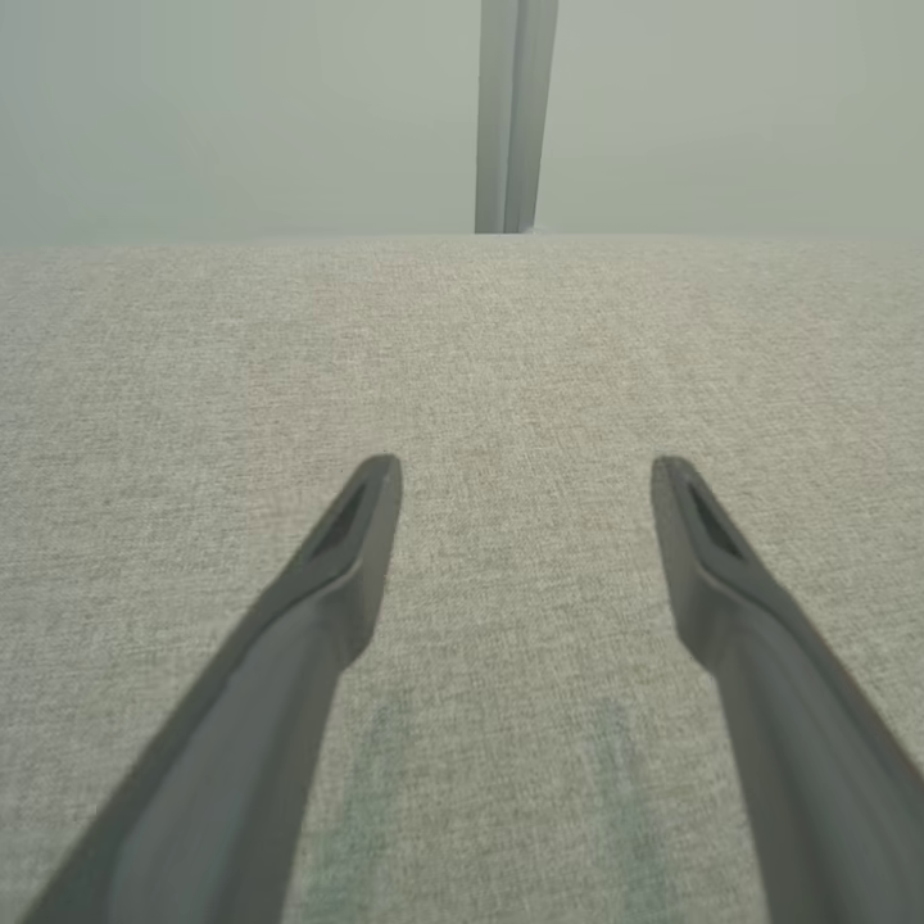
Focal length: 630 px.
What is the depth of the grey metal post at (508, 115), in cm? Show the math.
Real span ≈ 6.3 cm
Opposite edges: (477, 114), (544, 118)
Apparent span = √((544 - 477)² + (118 - 114)²) = 67 px
Depth = focal length · real span / apparent span = 630 · 6.3 / 67 = 59.2 cm
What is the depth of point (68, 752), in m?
0.12
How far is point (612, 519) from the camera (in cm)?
17.7
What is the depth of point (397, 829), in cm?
11.7
